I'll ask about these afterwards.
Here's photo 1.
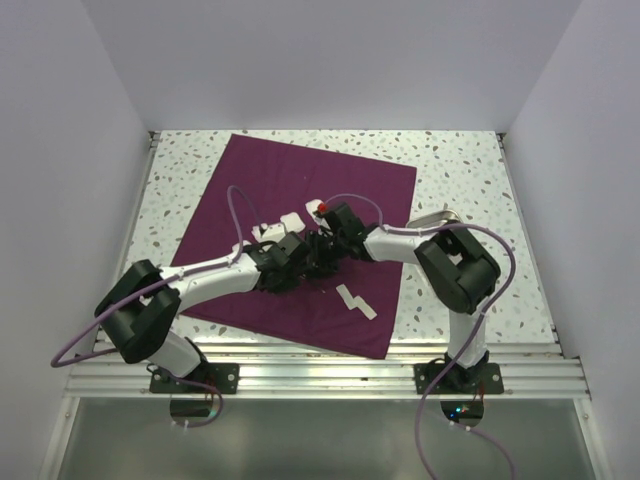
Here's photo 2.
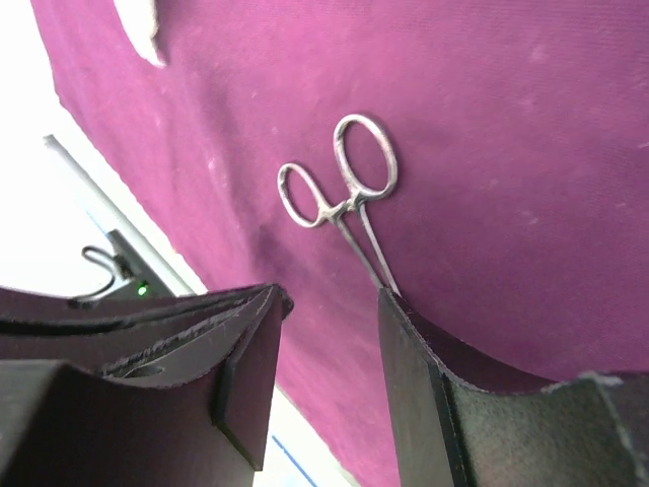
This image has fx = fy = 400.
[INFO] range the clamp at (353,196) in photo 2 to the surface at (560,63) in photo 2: 7.4 cm
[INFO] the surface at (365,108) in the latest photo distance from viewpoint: 12.1 cm
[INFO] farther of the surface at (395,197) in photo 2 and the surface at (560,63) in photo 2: The surface at (395,197) in photo 2
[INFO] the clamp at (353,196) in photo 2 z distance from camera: 14.0 cm
